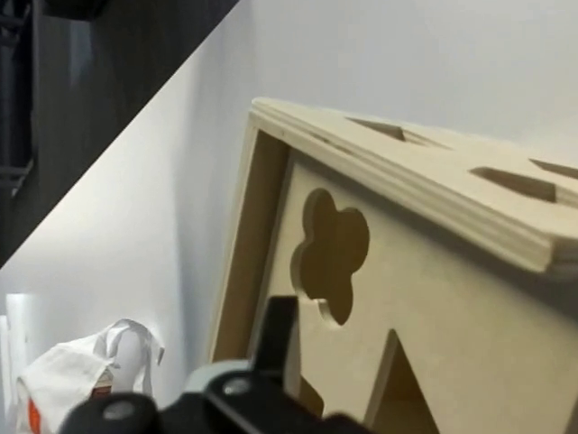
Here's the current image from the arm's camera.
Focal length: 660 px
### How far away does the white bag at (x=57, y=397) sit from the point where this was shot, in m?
0.743

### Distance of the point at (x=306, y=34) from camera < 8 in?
No.

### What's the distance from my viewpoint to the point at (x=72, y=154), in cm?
455.5

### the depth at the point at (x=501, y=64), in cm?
31.7

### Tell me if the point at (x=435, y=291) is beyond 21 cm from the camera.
No.

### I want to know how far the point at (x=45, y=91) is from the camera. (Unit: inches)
207.4

